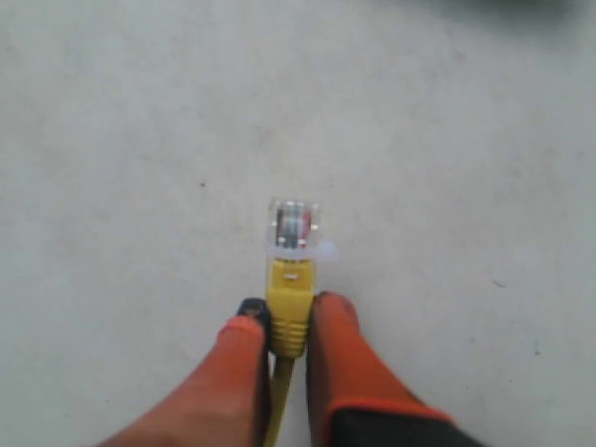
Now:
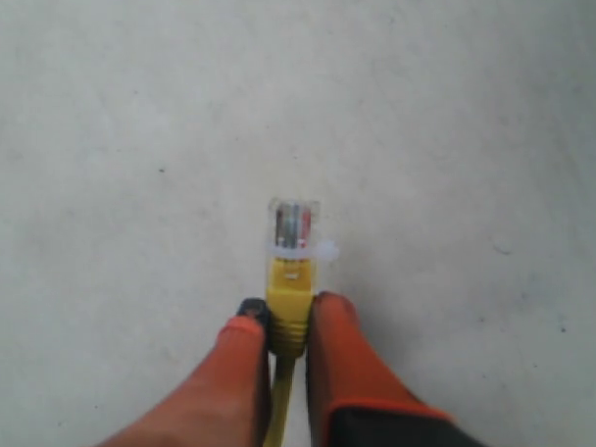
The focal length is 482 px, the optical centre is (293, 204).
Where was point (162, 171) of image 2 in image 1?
[202, 185]
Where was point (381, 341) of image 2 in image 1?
[384, 354]
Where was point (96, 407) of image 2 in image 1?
[105, 403]
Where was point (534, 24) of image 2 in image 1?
[550, 94]
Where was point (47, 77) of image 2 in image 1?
[92, 81]
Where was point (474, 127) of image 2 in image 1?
[488, 176]
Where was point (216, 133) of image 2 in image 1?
[257, 155]
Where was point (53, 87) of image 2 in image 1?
[97, 92]
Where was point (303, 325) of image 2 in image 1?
moved
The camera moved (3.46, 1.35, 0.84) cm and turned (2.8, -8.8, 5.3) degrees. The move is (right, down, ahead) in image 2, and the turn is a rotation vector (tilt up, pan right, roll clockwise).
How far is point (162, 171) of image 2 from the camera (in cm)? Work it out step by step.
Match in image 1: (202, 185)
Lens distortion: small
With the camera's turn undone = (202, 185) rotated by (-2.8, 8.8, -5.3) degrees = (277, 214)
Parallax in x = 277 - 162 = 115 px
Pixels from centre = 277 - 293 = -16 px
Depth = (focal length * move right - pixels from centre * move ahead) / parallax = (482 * 3.46 - (-16) * 0.84) / 115 = (1667.72 - (-13.44)) / 115 = 1681.16 / 115 = 14.6 cm
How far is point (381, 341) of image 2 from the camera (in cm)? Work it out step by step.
Match in image 1: (384, 354)
Lens distortion: small
With the camera's turn undone = (384, 354) rotated by (-2.8, 8.8, -5.3) degrees = (482, 374)
Parallax in x = 482 - 381 = 101 px
Pixels from centre = 482 - 293 = 189 px
Depth = (focal length * move right - pixels from centre * move ahead) / parallax = (482 * 3.46 - 189 * 0.84) / 101 = (1667.72 - 158.76) / 101 = 1508.96 / 101 = 14.9 cm
